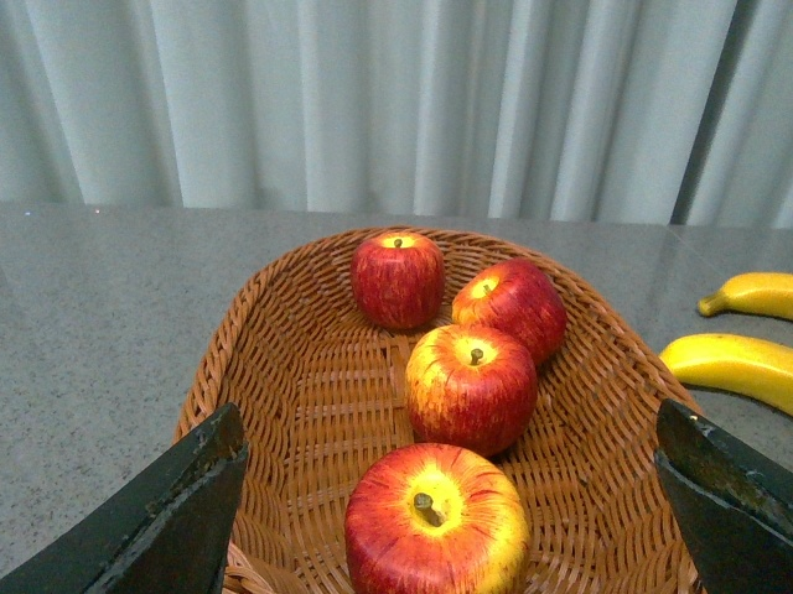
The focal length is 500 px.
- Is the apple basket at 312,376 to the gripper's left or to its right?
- left
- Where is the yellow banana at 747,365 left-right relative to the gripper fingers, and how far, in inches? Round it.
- right by 9in
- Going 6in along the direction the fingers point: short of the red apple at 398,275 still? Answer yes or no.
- yes
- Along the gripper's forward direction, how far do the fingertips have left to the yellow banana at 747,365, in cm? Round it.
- roughly 19cm
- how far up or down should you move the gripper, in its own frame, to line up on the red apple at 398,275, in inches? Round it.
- down by 3in
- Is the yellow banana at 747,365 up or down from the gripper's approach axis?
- down
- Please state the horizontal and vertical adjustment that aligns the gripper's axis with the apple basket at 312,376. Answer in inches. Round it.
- left by 3in and down by 6in
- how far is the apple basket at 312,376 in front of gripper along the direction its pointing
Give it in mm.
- roughly 188mm
